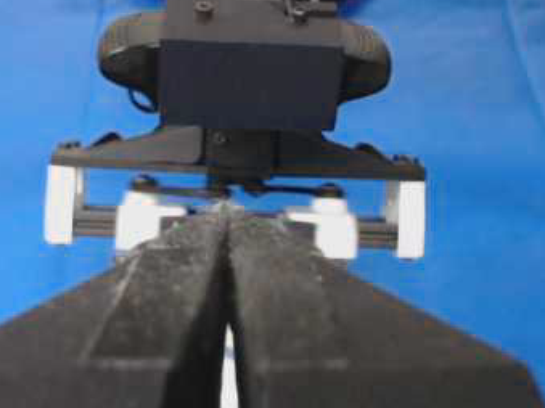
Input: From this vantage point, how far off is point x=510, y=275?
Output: 54.6 cm
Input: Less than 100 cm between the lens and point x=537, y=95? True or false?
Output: True
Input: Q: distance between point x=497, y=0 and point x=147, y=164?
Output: 41.7 cm
